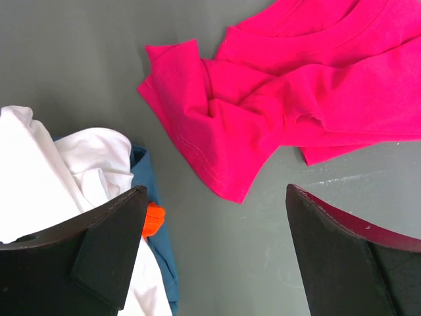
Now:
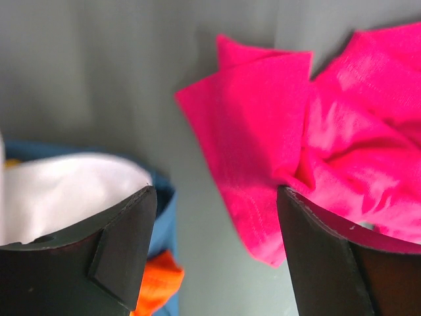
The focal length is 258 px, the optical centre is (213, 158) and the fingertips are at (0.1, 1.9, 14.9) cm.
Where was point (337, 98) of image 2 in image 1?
[228, 64]
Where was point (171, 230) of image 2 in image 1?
[152, 181]
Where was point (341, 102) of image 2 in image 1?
[231, 66]
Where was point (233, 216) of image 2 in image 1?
[191, 163]
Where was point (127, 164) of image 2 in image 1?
[113, 132]
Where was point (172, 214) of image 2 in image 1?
[149, 168]
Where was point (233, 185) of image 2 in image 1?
[181, 139]
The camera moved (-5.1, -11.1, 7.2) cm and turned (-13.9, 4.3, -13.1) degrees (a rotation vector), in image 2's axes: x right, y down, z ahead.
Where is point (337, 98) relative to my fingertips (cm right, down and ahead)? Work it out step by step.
In image 1: (228, 64)
Lens distortion: small
Without the rotation = (228, 64) rotated by (13.9, -4.3, 13.1) degrees = (241, -10)
Shift in y = -10 − 98 = -108 px
Pixels from centre = -10 − 158 = -168 px
Depth = (focal length × move down − pixels from centre × move ahead) / shift = (258 × (-11.1) − (-168) × 7.2) / (-108) = (-2863.8 − (-1209.6)) / (-108) = -1654.2 / (-108) = 15.3 cm
Right of the camera = (x − centre x) × depth / focal length = (337 − 213) × 15.3 / 258 = 7.4 cm
Down from the camera = (y − centre y) × depth / focal length = (98 − 158) × 15.3 / 258 = -3.6 cm
From the fingertips = (right, down, depth) − fingertips = (7.4, -3.6, 15.3) − (0.1, 1.9, 14.9) = (7.3, -5.5, 0.4) cm
Between the fingers? no
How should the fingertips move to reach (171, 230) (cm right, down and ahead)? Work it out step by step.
In image 1: (152, 181)
Lens distortion: small
Without the rotation = (152, 181) rotated by (13.9, -4.3, 13.1) degrees = (134, 101)
Shift in y = 101 − 230 = -129 px
Pixels from centre = 101 − 158 = -57 px
Depth = (focal length × move down − pixels from centre × move ahead) / shift = (258 × (-11.1) − (-57) × 7.2) / (-129) = (-2863.8 − (-410.4)) / (-129) = -2453.4 / (-129) = 19.0 cm
Right of the camera = (x − centre x) × depth / focal length = (171 − 213) × 19.0 / 258 = -3.1 cm
Down from the camera = (y − centre y) × depth / focal length = (230 − 158) × 19.0 / 258 = 5.3 cm
From the fingertips = (right, down, depth) − fingertips = (-3.1, 5.3, 19.0) − (0.1, 1.9, 14.9) = (-3.2, 3.4, 4.1) cm
Between the fingers? no
